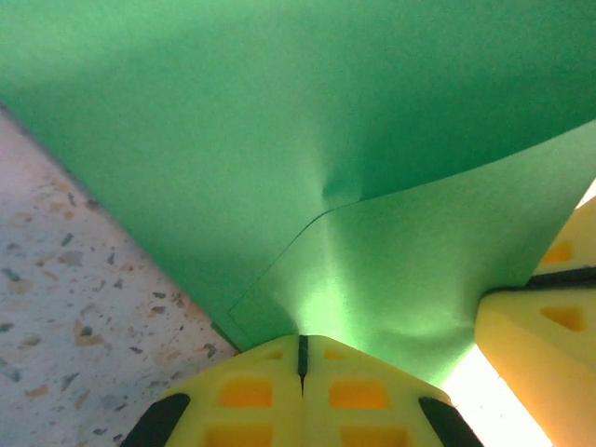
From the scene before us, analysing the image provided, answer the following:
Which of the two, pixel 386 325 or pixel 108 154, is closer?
pixel 108 154

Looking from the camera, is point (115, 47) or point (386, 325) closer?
point (115, 47)

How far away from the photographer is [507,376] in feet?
0.233

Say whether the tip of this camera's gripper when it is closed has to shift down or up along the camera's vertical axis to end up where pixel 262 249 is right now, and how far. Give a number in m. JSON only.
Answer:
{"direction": "up", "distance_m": 0.028}

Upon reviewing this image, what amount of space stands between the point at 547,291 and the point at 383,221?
0.123ft

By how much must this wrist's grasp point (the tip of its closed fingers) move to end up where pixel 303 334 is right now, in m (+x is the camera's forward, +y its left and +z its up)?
(0.000, 0.000, 0.006)

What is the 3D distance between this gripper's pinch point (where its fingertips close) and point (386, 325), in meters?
0.025

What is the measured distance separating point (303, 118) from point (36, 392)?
73 millimetres

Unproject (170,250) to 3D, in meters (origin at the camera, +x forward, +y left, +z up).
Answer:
(0.072, 0.025, -0.006)

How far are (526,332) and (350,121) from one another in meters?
0.056

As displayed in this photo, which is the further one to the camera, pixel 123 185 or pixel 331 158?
pixel 331 158

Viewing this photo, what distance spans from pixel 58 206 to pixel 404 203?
0.072 meters

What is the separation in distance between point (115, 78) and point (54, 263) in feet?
0.109

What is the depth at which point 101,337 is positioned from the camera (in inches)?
2.68

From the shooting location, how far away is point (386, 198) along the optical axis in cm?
9.0

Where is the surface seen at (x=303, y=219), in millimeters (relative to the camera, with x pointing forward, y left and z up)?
(86, -1, 1)

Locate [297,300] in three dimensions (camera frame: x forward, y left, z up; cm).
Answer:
(9.0, 0.0, -1.9)

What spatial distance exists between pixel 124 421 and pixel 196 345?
20 millimetres

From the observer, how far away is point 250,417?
58 mm

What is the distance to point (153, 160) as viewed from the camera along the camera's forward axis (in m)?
0.066

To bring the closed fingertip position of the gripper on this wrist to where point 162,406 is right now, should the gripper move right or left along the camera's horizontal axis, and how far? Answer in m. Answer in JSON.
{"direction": "left", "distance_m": 0.024}

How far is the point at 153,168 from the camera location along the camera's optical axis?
6.7cm

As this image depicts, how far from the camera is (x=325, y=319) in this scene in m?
0.095

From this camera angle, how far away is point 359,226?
9.1 cm

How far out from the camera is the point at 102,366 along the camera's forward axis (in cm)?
6.9
